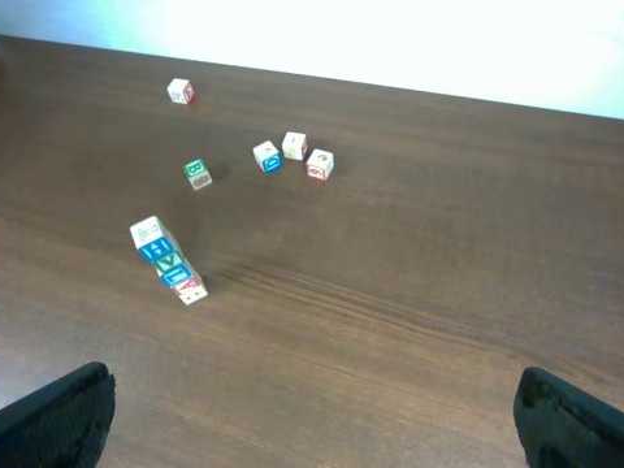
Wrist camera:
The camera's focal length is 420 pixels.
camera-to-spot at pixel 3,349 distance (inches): 21.4
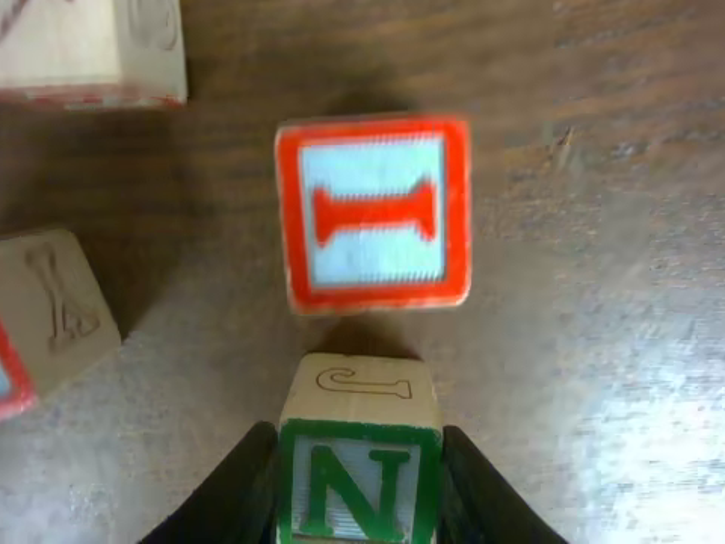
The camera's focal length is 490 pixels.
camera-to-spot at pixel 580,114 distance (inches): 4.2
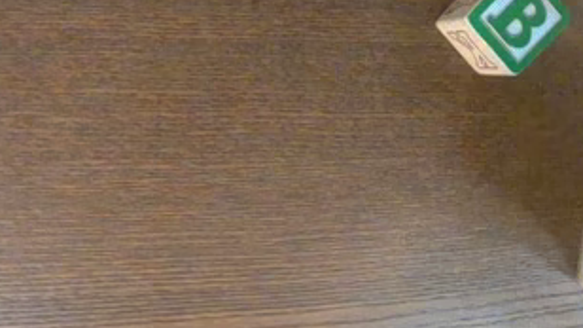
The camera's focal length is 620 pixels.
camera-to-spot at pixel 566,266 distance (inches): 11.0
